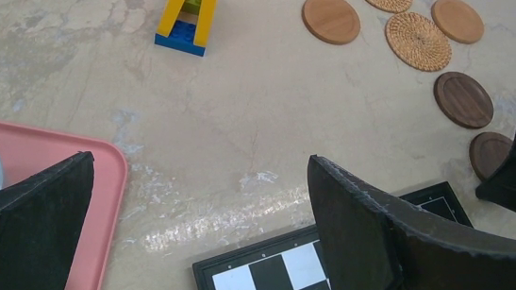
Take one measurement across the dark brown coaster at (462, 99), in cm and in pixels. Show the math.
Actual span ≈ 9.0 cm
Edge pixels: (439, 76), (487, 124)
Span in the image = √((487 - 439)² + (124 - 76)²) = 68 px
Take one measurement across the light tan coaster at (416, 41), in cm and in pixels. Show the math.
Actual span ≈ 10.7 cm
Edge pixels: (392, 16), (443, 67)
Span in the image = √((443 - 392)² + (67 - 16)²) = 72 px
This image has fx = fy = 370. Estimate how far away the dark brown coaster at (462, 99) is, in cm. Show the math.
Depth = focal length × actual span / span in the image = 370 × 9.0 / 68 = 49.0 cm
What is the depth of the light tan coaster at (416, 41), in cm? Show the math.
Depth = focal length × actual span / span in the image = 370 × 10.7 / 72 = 55.0 cm
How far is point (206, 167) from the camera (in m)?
0.407
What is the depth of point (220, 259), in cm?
34.7
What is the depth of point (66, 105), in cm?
40.8
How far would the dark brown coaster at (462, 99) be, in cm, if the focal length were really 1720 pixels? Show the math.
Depth = focal length × actual span / span in the image = 1720 × 9.0 / 68 = 227.6 cm
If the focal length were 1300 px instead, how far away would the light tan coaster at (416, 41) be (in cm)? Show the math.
Depth = focal length × actual span / span in the image = 1300 × 10.7 / 72 = 193.2 cm
